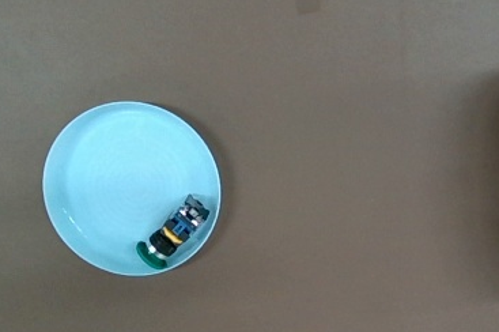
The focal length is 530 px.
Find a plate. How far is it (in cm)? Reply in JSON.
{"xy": [124, 165], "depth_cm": 55.9}
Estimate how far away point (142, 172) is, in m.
0.56
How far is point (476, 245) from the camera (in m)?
0.58
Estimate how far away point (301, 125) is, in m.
0.55
